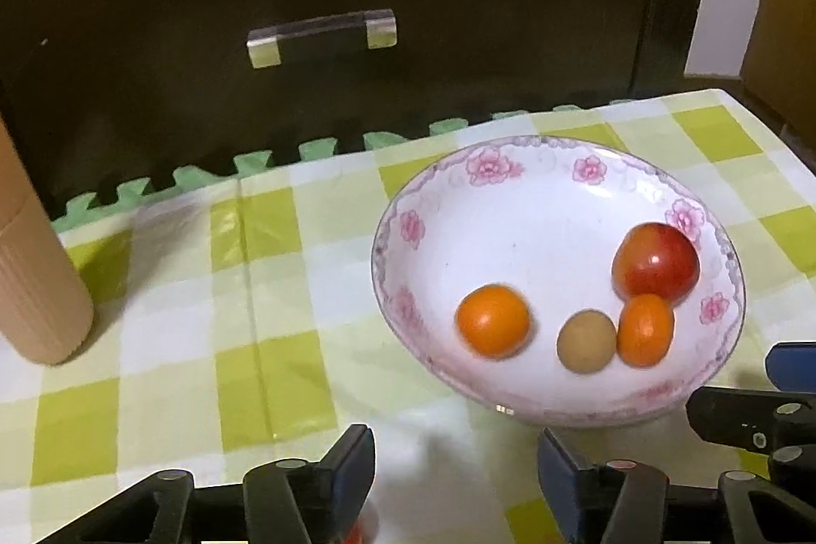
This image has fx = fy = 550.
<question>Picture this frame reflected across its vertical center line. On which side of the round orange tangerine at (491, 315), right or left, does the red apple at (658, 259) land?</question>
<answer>Left.</answer>
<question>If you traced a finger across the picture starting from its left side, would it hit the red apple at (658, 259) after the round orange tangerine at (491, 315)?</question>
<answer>Yes.</answer>
